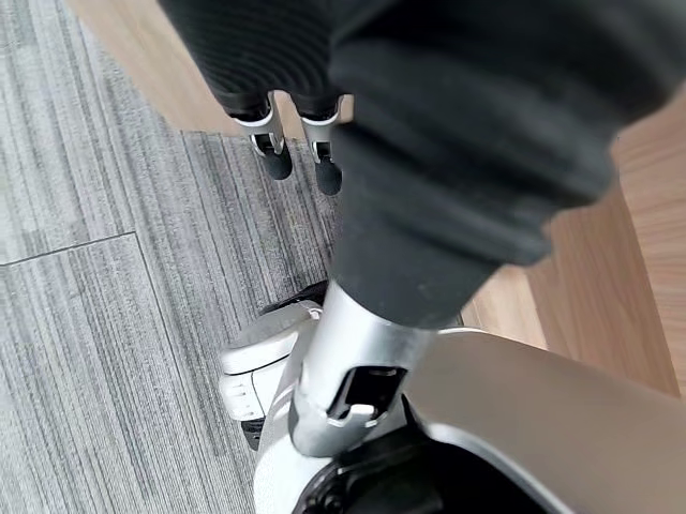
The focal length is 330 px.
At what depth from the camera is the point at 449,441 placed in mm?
101

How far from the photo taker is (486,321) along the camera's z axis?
1.905 feet

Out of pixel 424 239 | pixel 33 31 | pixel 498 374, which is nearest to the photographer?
pixel 424 239

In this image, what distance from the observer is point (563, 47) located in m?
0.045

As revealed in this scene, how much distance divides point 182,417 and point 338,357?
24.03 inches

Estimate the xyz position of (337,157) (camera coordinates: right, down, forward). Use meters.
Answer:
(-0.003, -0.023, 0.066)

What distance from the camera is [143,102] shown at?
58.1 cm

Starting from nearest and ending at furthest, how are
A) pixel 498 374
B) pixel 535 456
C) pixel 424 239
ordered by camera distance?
1. pixel 424 239
2. pixel 535 456
3. pixel 498 374

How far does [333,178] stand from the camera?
0.176 m

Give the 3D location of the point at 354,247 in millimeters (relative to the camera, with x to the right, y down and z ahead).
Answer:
(1, -6, 73)

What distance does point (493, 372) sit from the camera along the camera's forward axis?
126mm

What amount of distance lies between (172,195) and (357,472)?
0.605m

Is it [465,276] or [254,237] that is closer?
[465,276]

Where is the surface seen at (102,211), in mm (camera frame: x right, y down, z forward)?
(-421, -111, 572)

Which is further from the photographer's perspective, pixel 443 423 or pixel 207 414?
pixel 207 414

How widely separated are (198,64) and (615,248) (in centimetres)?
73.9

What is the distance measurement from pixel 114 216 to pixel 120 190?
0.047 metres

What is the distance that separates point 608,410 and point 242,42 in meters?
0.146

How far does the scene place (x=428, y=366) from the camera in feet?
0.424

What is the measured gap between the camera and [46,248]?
0.563 meters

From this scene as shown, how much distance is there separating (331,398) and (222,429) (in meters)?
0.585

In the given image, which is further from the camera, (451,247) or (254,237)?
(254,237)

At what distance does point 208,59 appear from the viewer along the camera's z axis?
0.075 metres
